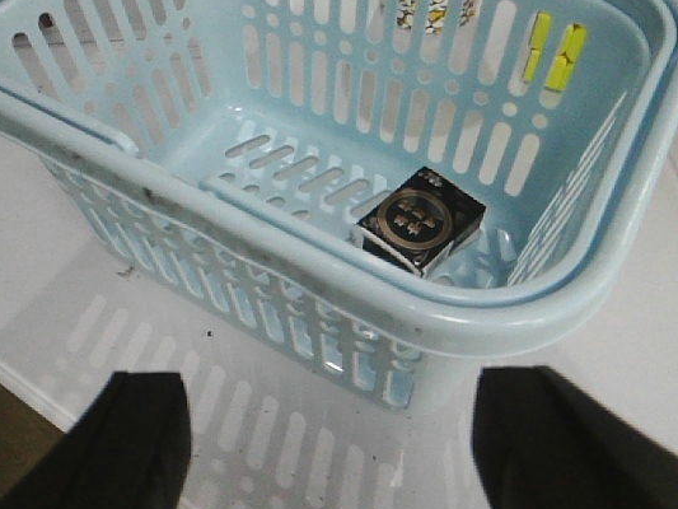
Query: Give me the range from the camera to the spot at (x=556, y=358). [cm] Use a full sentence.
Result: The spot at (x=556, y=358) lies at roughly 39.3 centimetres from the camera.
Query: The spot at (x=174, y=367) or the spot at (x=144, y=504): which one is farther away from the camera? Use a full sentence.
Result: Between the spot at (x=174, y=367) and the spot at (x=144, y=504), the object deeper in the scene is the spot at (x=174, y=367).
Query: Could you work out the distance between the spot at (x=174, y=367) and the spot at (x=657, y=80) in cm? Use a full sentence.
Result: Between the spot at (x=174, y=367) and the spot at (x=657, y=80), the distance is 29.7 centimetres.
Query: I want to know how far the spot at (x=556, y=358) is from the spot at (x=368, y=479). [cm] Use a full sentence.
Result: A string stretched from the spot at (x=556, y=358) to the spot at (x=368, y=479) would measure 13.9 centimetres.
Query: How far would I have to move to get from the spot at (x=144, y=504) to the spot at (x=538, y=486) in a straight line in cm? Use a full sentence.
Result: The distance of the spot at (x=144, y=504) from the spot at (x=538, y=486) is about 5.2 centimetres.
Query: Please compare the spot at (x=657, y=80) and the spot at (x=538, y=486) and say which is nearer to the camera. Use a full sentence.
Result: Looking at the spot at (x=657, y=80) and the spot at (x=538, y=486), the camera sits closer to the spot at (x=538, y=486).
Query: how far away is the spot at (x=285, y=395) from the camera in this shot
[cm] Use a full sentence.
Result: The camera sees the spot at (x=285, y=395) at a depth of 37.6 centimetres.
Query: The spot at (x=368, y=479) is how far from the camera in cm? Tell me briefly.
Result: The depth of the spot at (x=368, y=479) is 35.2 centimetres.
